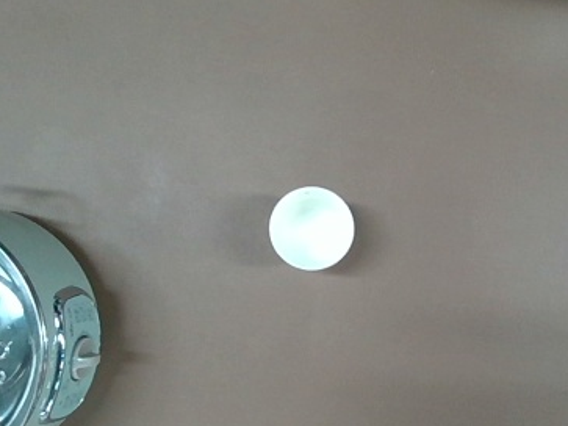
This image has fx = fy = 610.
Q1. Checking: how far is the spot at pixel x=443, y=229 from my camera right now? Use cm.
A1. 63.3

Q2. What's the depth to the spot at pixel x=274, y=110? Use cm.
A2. 65.5

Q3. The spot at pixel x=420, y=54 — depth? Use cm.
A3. 64.9

